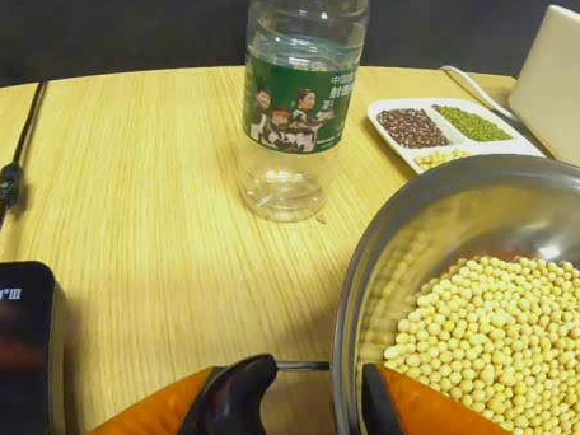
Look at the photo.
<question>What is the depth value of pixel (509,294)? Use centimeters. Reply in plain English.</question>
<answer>Pixel (509,294) lies at roughly 22.2 centimeters from the camera.</answer>
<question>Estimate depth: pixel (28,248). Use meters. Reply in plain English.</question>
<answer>In camera coordinates, pixel (28,248) has a depth of 0.230 meters.</answer>
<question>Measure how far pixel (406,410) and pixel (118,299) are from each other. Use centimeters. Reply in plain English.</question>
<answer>Between pixel (406,410) and pixel (118,299), the distance is 17.1 centimeters.</answer>
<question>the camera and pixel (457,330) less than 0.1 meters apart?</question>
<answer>no</answer>
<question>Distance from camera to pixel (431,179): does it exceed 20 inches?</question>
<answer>no</answer>
